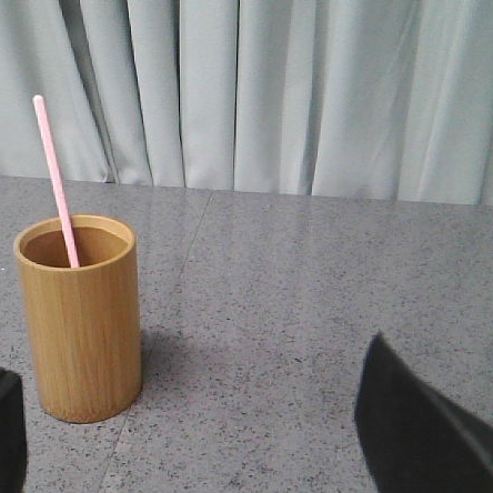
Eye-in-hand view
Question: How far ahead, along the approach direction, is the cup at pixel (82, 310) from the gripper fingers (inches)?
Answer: around 8.5 inches

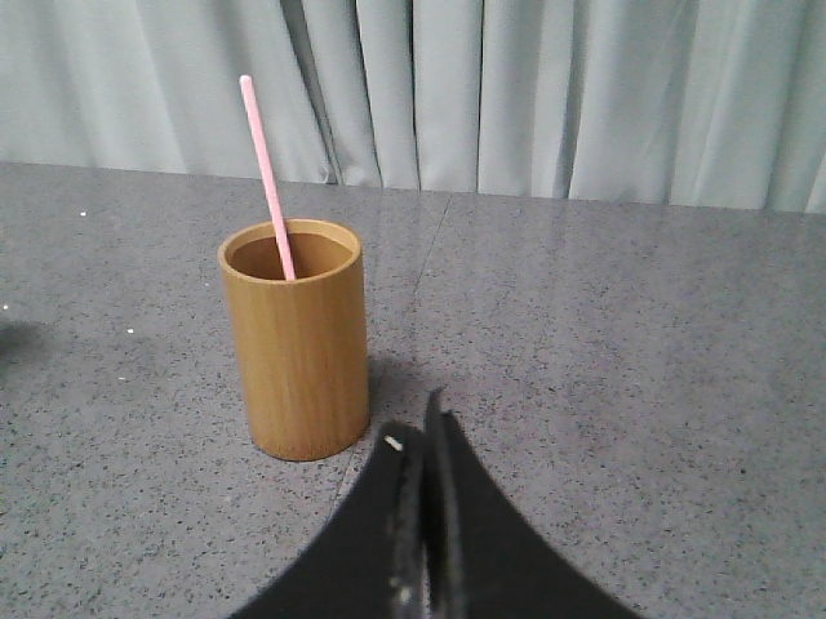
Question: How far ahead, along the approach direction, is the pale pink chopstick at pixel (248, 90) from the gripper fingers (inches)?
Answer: around 11.6 inches

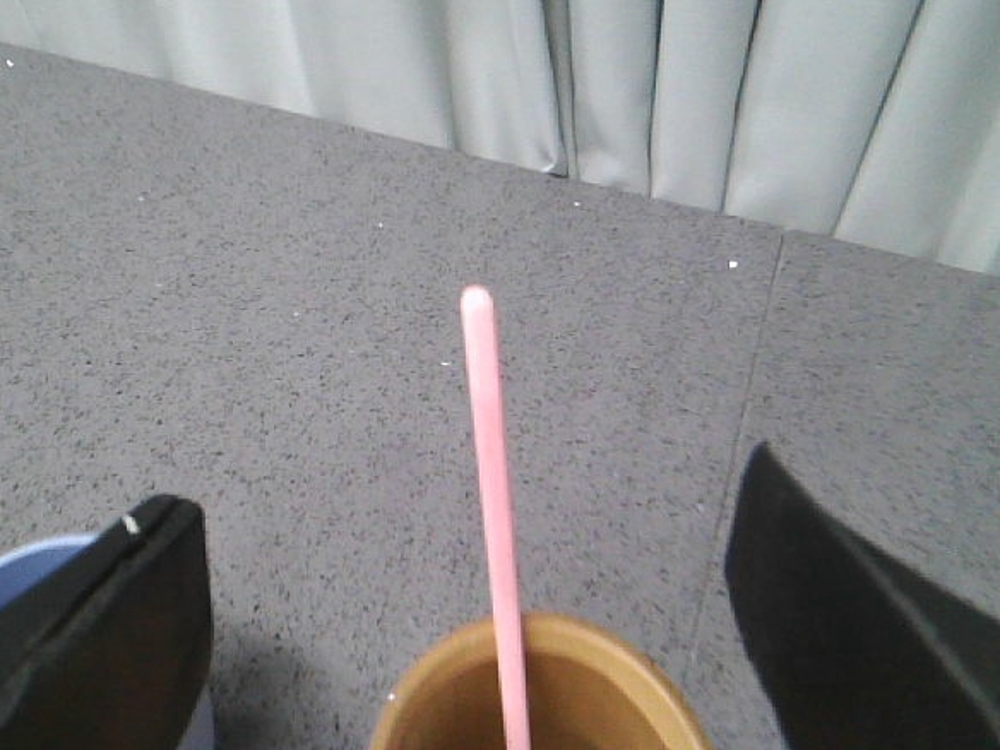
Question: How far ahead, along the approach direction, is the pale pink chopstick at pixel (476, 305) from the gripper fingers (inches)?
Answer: around 3.4 inches

